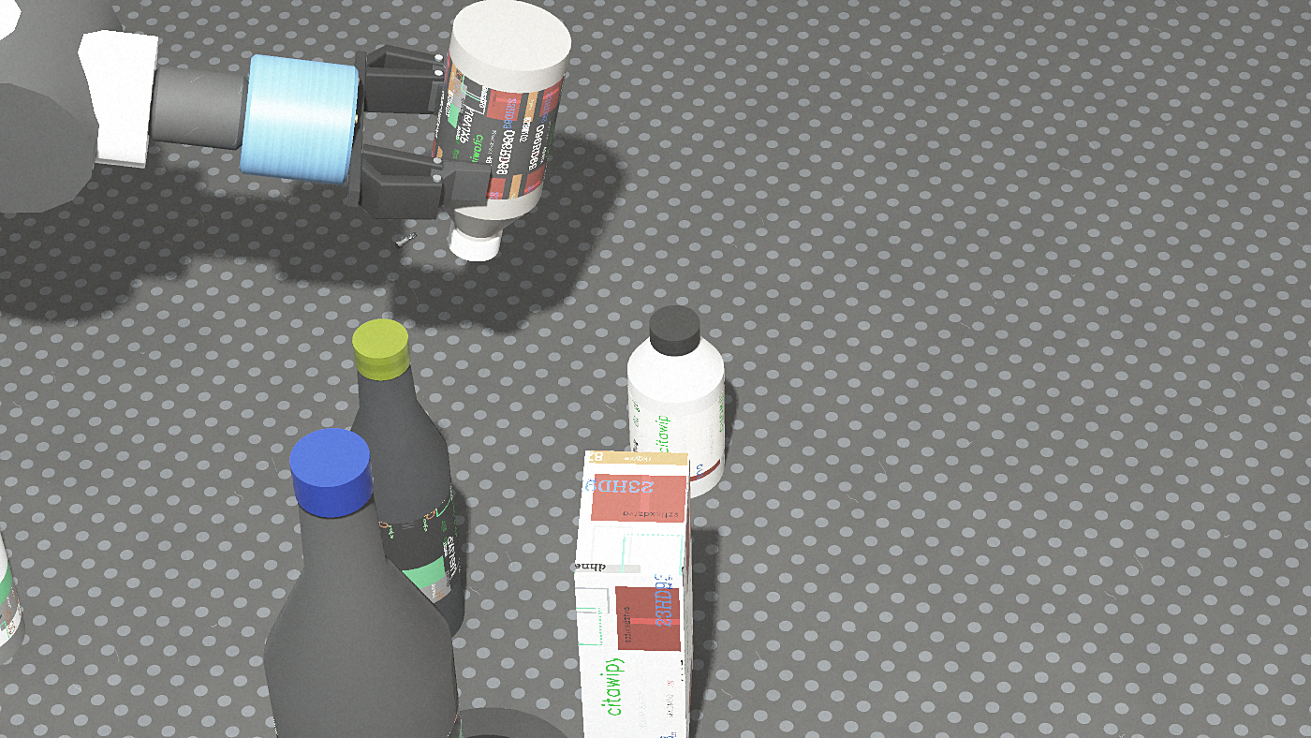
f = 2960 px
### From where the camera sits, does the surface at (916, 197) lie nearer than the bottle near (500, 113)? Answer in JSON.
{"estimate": false}

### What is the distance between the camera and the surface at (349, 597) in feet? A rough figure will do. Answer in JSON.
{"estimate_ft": 4}

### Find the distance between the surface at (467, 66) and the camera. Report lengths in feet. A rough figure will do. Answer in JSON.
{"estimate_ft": 5}

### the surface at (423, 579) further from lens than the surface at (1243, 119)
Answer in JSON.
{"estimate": false}

